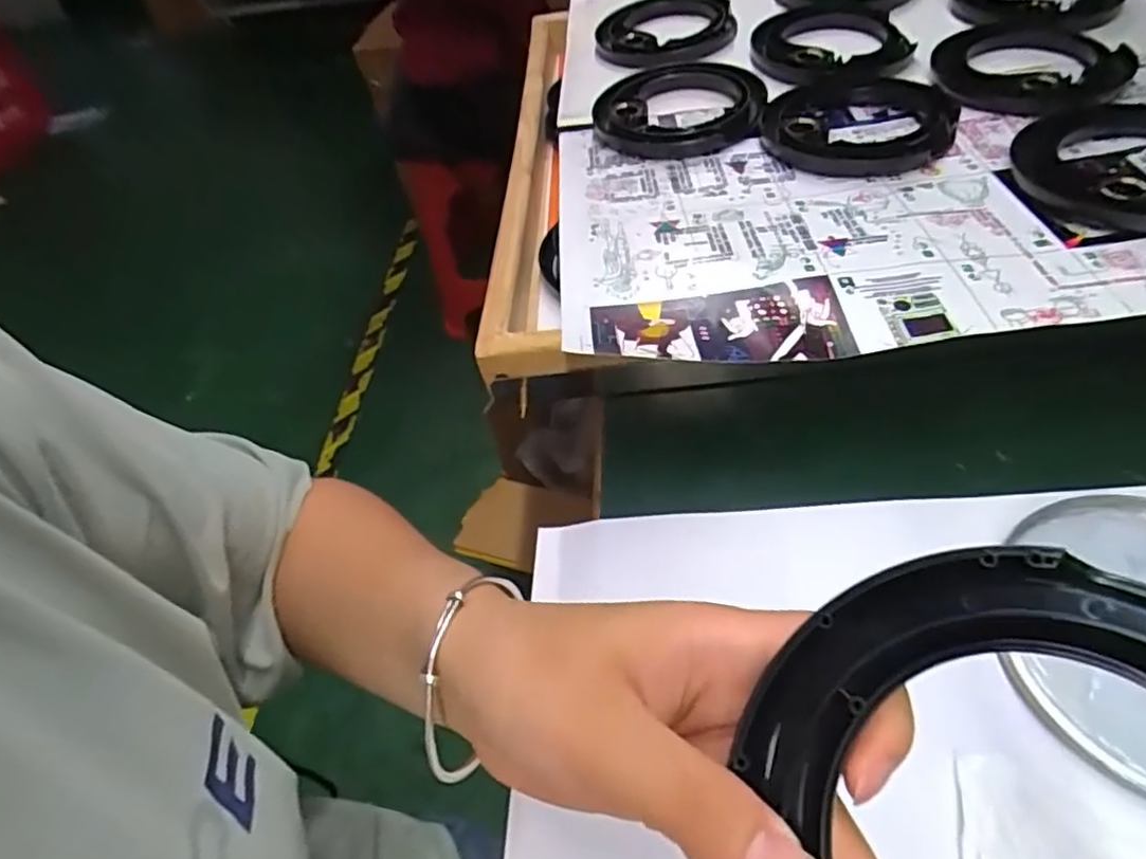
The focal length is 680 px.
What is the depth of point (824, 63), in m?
0.57
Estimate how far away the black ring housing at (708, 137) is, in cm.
52.6
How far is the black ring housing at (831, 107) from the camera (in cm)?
48.4
